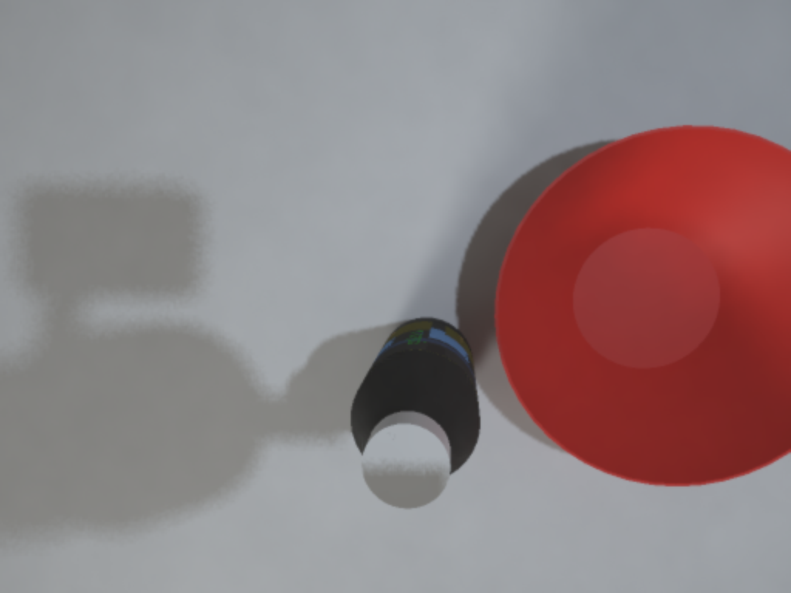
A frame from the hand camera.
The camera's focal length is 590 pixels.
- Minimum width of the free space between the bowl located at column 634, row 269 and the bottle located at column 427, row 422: 14 mm
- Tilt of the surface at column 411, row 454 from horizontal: 0 degrees
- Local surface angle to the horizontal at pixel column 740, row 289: 43 degrees
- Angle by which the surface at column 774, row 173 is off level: 53 degrees
